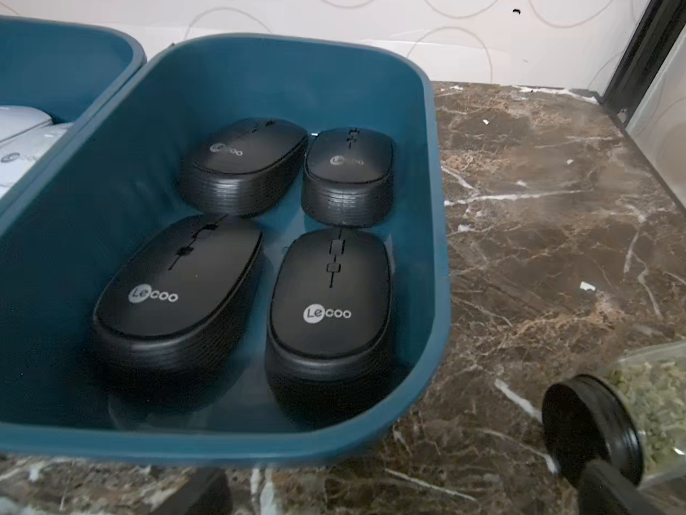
Operator: Is the point at <592, 51> farther from the camera than the point at <100, 407>? Write 1 for yes and 0 for no.
Robot: 1
Operator: Which one is more in the foreground, the point at <278, 146> or the point at <634, 130>? Answer in a sentence.
Robot: The point at <278, 146> is closer.
Operator: What is the Euclidean distance between the point at <630, 205> and the point at <592, 51> (centimeters)? Tell me briefly.
Robot: Estimated: 22.0 centimeters.
Operator: Of the point at <630, 205> and the point at <11, 298>, which is a longer way from the camera? Tell me briefly.
Robot: Looks like the point at <630, 205>.
Operator: What is the direct line distance between the point at <278, 146> and the point at <634, 130> (centimeters)? Answer in a sentence.
Robot: It's about 39.9 centimeters.
Operator: Now find how far the point at <100, 407> is from the point at <346, 319>. Use centimeters. Tell me briefly.
Robot: Close to 10.7 centimeters.
Operator: What distance is the point at <346, 319> from the camera at (centimeters)? Tell me briefly.
Robot: About 16.2 centimeters.
